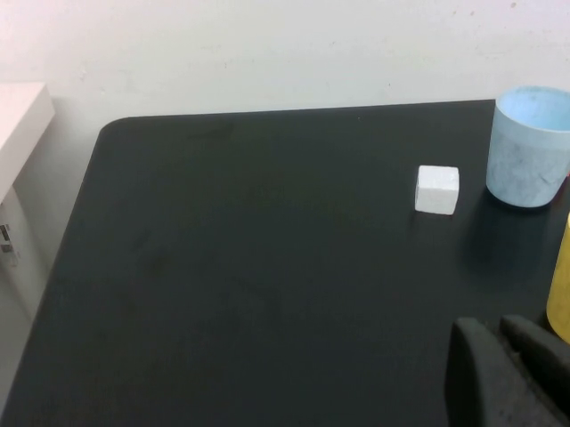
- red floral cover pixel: No red floral cover in view.
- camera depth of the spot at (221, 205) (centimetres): 50.5
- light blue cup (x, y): (532, 147)
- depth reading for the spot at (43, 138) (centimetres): 67.4
